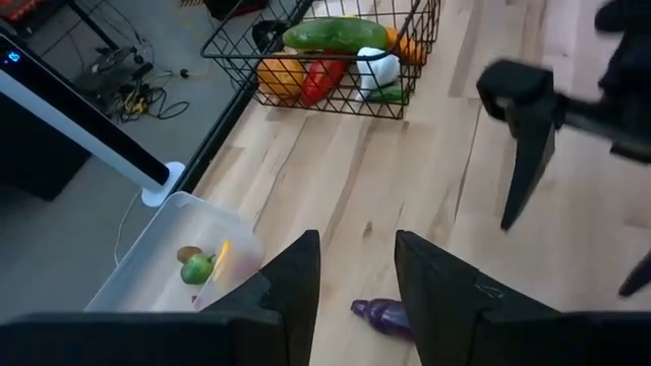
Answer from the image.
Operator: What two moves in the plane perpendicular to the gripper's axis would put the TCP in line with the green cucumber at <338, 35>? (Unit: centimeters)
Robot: right: 0.2, up: 9.7
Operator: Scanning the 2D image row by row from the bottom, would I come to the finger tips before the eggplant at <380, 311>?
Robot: no
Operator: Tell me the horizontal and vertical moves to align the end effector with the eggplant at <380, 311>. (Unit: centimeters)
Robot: right: 3.5, down: 14.3
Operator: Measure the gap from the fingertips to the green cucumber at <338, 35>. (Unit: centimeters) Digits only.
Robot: 41.4
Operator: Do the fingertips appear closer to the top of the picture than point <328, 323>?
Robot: yes
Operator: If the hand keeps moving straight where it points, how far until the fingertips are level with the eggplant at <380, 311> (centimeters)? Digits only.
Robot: 13.3
